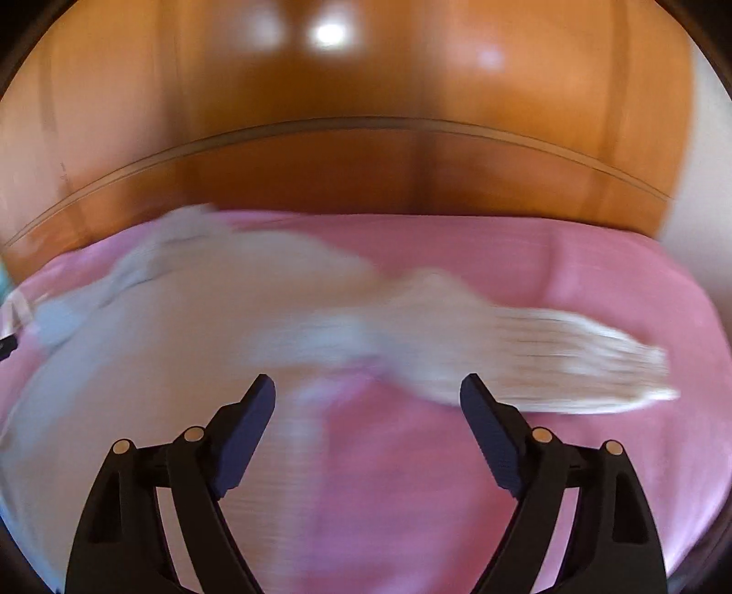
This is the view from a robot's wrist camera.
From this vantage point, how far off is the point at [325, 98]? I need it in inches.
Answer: About 11.9 in
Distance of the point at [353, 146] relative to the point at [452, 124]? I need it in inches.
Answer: About 5.8 in
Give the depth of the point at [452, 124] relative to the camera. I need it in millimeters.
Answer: About 332 mm
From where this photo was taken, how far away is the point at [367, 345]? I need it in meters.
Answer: About 0.242 m
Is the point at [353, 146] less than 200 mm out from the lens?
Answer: No
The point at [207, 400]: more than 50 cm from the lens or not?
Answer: No
